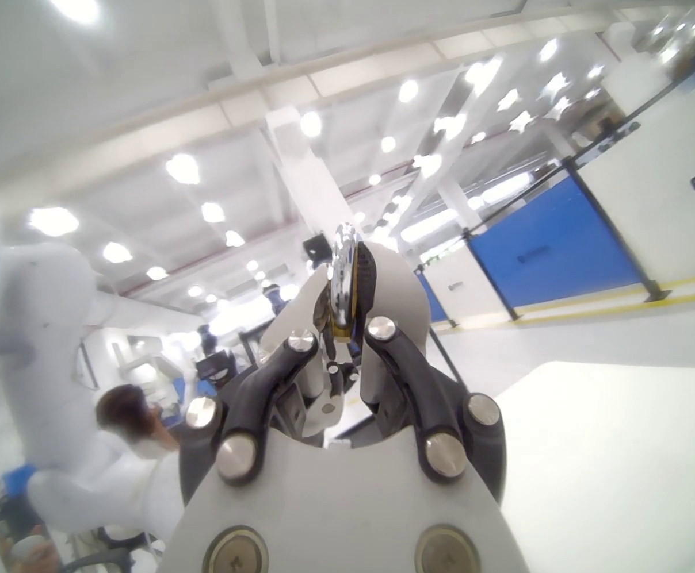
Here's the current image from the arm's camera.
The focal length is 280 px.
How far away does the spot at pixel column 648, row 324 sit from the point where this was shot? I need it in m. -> 1.58
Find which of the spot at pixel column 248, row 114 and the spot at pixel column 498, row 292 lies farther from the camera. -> spot at pixel column 498, row 292
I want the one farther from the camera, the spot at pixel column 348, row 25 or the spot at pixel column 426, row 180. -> spot at pixel column 426, row 180
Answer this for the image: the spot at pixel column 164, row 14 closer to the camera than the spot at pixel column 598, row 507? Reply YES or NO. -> NO.
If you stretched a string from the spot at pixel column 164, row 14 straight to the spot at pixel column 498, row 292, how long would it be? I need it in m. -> 4.20
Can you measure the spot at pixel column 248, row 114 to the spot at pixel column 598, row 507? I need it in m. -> 3.28
